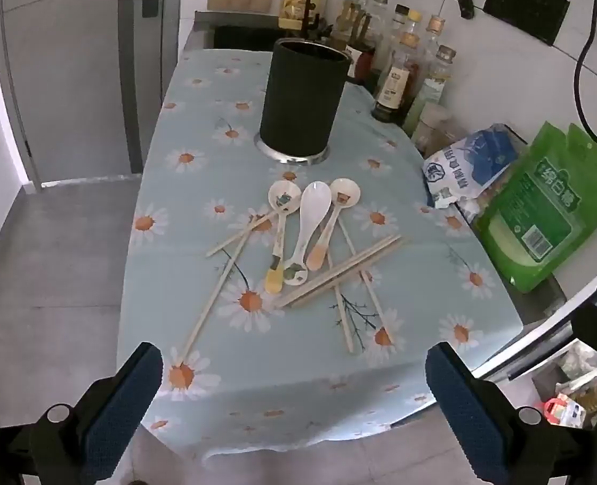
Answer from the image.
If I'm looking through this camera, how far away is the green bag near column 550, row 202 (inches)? 13.4 inches.
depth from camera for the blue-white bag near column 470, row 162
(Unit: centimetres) 46.1 centimetres.
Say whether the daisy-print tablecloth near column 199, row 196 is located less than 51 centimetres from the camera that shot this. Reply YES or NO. YES.
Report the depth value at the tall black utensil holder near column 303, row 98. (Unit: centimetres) 40.5 centimetres.
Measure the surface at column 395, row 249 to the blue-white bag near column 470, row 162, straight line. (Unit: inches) 8.4 inches.
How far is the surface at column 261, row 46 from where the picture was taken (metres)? 1.163 metres.
